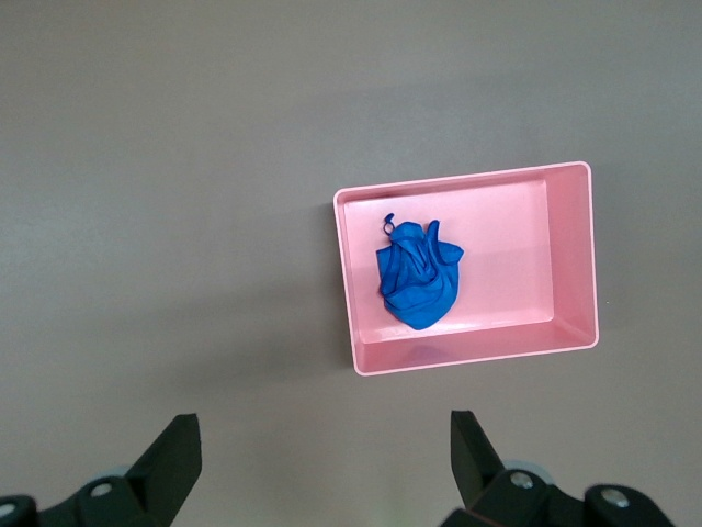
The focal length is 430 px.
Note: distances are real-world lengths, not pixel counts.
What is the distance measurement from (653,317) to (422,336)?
35.6 centimetres

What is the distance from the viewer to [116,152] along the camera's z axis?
1.994 ft

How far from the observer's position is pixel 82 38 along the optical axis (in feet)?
1.926

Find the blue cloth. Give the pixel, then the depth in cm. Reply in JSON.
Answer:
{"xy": [420, 281], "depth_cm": 60.1}

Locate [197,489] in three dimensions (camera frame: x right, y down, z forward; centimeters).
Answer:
(-25.1, 36.0, 67.8)

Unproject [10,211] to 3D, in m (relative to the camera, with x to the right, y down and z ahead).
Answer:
(-0.504, -0.079, 0.617)

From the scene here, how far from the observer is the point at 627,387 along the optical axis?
662mm

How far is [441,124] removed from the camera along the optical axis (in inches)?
23.90

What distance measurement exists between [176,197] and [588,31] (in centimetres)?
63.3

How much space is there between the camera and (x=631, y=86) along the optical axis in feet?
1.976

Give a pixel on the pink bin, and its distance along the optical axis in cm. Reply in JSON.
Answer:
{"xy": [472, 357], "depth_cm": 56.9}

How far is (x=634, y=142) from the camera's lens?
2.010 feet

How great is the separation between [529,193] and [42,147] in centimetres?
71.1

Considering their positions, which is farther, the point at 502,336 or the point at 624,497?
the point at 502,336

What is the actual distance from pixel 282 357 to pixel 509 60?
1.787 ft

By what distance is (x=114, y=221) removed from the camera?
62.1cm

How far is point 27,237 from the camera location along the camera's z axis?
62.3 centimetres

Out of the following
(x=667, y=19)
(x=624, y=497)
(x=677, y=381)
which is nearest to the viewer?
(x=624, y=497)

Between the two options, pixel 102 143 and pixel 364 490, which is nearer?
pixel 102 143
